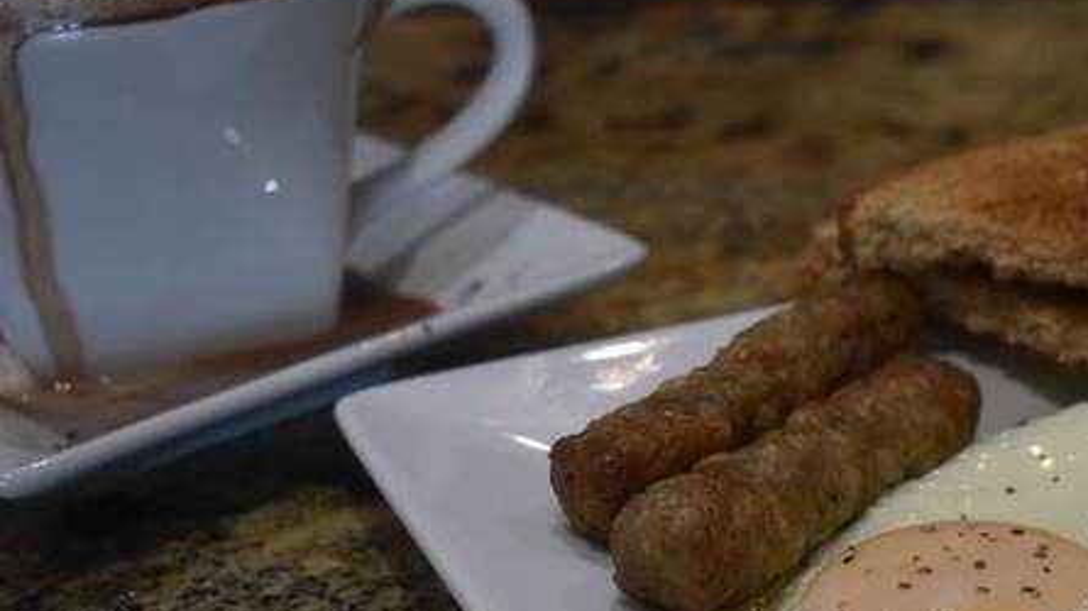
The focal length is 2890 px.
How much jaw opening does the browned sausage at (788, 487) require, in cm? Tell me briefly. 1.9 cm wide.
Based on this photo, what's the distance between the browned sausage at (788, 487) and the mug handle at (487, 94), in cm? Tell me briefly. That's roughly 15.3 cm.
